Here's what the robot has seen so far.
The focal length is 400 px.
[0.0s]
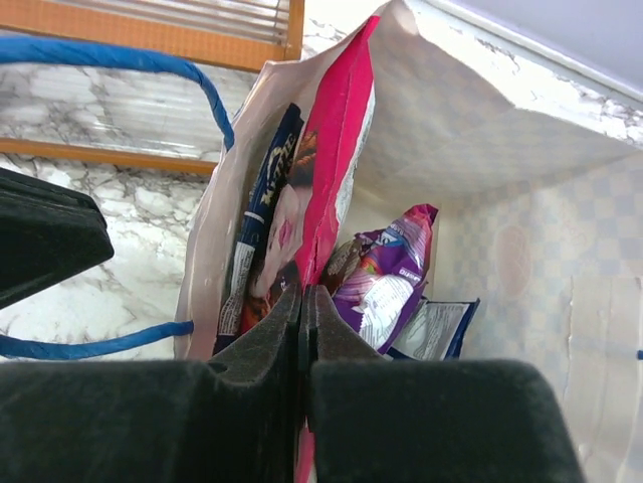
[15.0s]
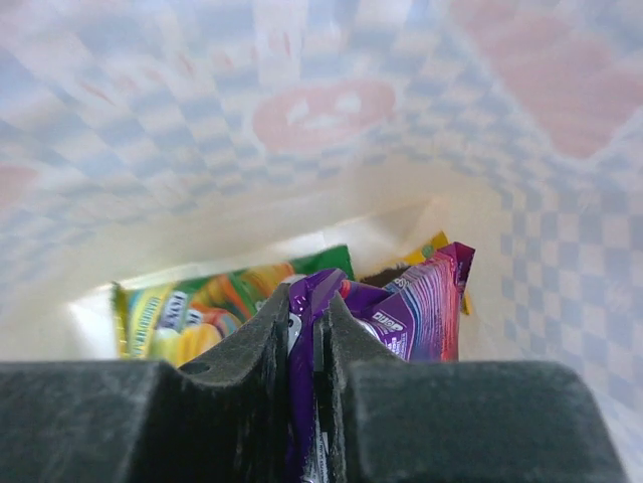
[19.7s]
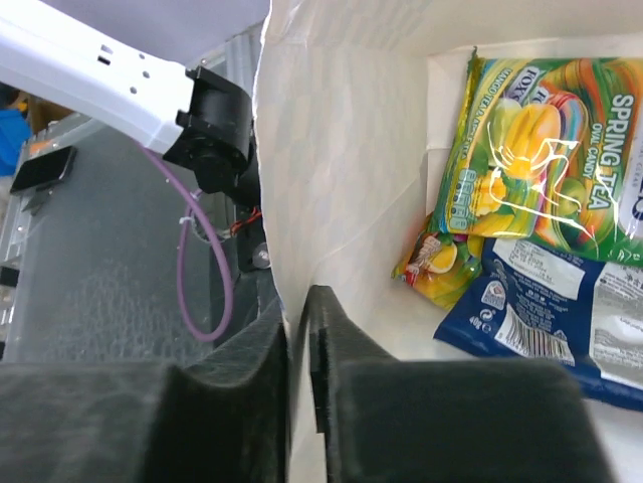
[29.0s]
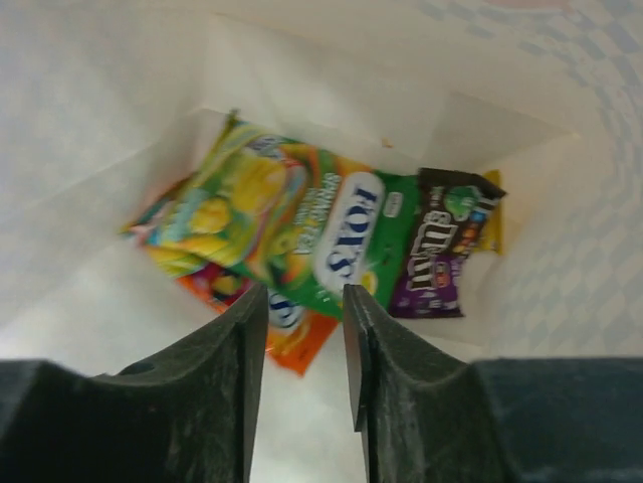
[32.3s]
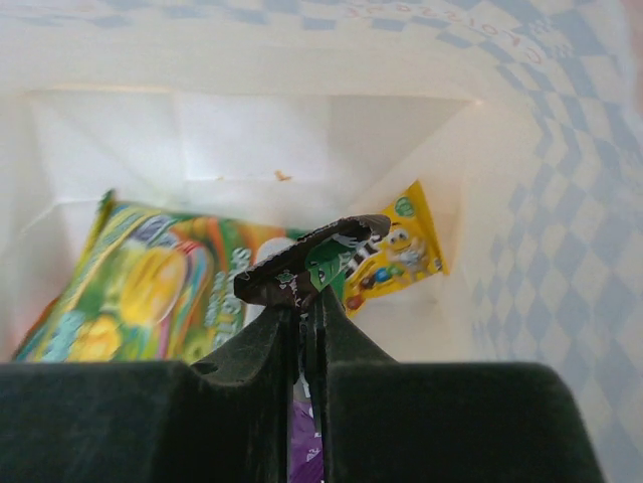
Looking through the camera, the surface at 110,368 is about 3 centimetres away.
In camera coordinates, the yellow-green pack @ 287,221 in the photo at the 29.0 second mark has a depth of 28 centimetres.
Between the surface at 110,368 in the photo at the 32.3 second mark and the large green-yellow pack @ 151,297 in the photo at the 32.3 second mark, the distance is 22 centimetres.
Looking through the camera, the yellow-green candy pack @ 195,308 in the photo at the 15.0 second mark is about 26 centimetres away.
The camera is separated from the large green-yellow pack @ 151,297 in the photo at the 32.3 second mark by 23 centimetres.
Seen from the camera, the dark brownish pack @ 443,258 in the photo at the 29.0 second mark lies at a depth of 30 centimetres.
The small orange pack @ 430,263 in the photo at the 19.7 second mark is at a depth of 27 centimetres.
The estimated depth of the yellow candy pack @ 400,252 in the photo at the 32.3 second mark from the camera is 27 centimetres.
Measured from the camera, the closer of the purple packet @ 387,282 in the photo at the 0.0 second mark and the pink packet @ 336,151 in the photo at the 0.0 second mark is the pink packet.
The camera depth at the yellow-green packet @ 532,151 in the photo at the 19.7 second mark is 25 centimetres.
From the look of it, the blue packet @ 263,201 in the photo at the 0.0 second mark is 19 centimetres from the camera.
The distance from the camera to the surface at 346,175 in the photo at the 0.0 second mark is 16 centimetres.
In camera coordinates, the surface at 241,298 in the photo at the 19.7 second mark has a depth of 42 centimetres.
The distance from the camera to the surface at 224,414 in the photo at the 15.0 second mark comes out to 5 centimetres.
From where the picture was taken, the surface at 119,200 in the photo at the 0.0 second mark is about 39 centimetres away.
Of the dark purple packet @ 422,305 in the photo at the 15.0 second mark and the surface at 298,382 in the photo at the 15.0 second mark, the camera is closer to the surface at 298,382 in the photo at the 15.0 second mark.
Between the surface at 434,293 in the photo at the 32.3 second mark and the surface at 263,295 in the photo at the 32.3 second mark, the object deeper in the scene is the surface at 434,293 in the photo at the 32.3 second mark.
